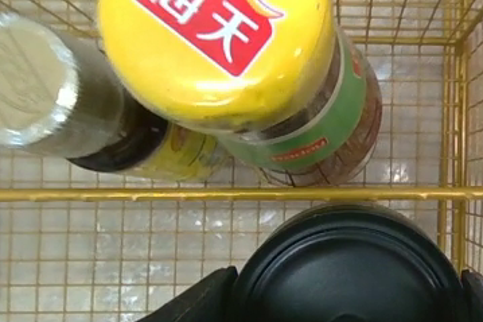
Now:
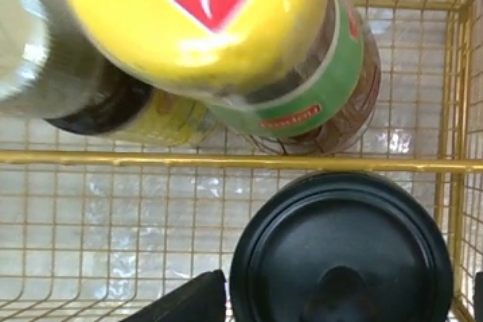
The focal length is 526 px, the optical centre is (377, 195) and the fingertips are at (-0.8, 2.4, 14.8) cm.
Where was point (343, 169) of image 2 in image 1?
[349, 199]
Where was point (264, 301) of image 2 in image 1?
out of view
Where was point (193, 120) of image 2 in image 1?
[202, 156]
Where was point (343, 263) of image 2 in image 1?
[350, 310]
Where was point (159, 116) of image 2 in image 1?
[172, 153]
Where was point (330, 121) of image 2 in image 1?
[335, 153]
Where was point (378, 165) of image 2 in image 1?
[382, 193]
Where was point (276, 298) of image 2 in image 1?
out of view
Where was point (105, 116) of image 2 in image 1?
[123, 154]
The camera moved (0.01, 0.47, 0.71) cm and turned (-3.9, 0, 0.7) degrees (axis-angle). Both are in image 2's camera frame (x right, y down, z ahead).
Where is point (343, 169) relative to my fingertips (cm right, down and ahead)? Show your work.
In image 1: (349, 199)
Lens distortion: small
Without the rotation = (349, 199) rotated by (3.9, 0, -0.7) degrees = (349, 164)
Shift in x = 349 - 343 = 6 px, too small to triangulate
Estimated depth ≈ 14.4 cm
Right of the camera = (x - centre x) × depth / focal length = (343 - 377) × 14.4 / 526 = -0.9 cm
Down from the camera = (y - centre y) × depth / focal length = (169 - 195) × 14.4 / 526 = -0.7 cm
Offset = (right, down, depth) - fingertips = (-0.9, -0.7, 14.4) - (-0.8, 2.4, 14.8) = (-0.1, -3.1, -0.4) cm
Would closing now pinch that exact spot? no
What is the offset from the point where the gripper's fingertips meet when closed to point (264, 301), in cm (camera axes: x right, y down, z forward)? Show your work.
In image 1: out of view, so can't triangulate
Estimated depth ≈ 14.7 cm
Right of the camera = (x - centre x) × depth / focal length = (264 - 377) × 14.7 / 526 = -3.2 cm
Down from the camera = (y - centre y) × depth / focal length = (301 - 195) × 14.7 / 526 = 3.0 cm
Offset = (right, down, depth) - fingertips = (-3.2, 3.0, 14.7) - (-0.8, 2.4, 14.8) = (-2.4, 0.6, -0.1) cm
Would closing now pinch that exact spot? maybe
